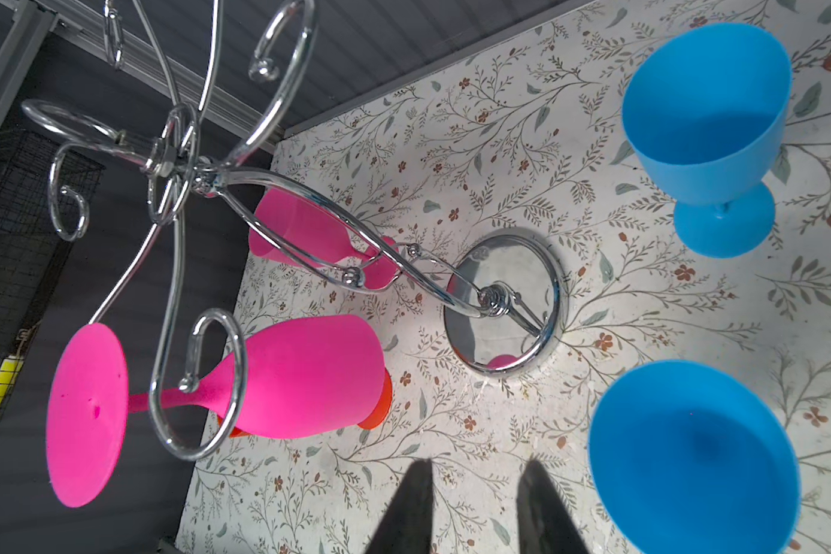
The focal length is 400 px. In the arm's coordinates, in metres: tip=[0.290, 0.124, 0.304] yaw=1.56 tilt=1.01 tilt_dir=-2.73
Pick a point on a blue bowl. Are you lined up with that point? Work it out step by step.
Blue bowl: pixel (702, 502)
Going straight down, the gripper lands at: (637, 458)
Offset right in the picture ≈ 0.026 m
Offset up in the picture ≈ -0.023 m
Picture right, in the arm's axes = (cos(yaw), sin(yaw)) = (cos(1.56), sin(1.56)) = (0.011, 1.000)
Picture up, in the arm's axes = (-sin(yaw), cos(yaw)) = (-1.000, 0.011)
Move = offset right × picture right + offset up × picture up = 0.026 × (0.011, 1.000) + (-0.023) × (-1.000, 0.011) = (0.023, 0.026) m
New position = tip + move = (0.290, 0.124) + (0.023, 0.026) = (0.313, 0.150) m
Length of the move = √(0.023² + 0.026²) = 0.035 m
Lined up (within 0.02 m)? 0.035 ≥ 0.02, so no
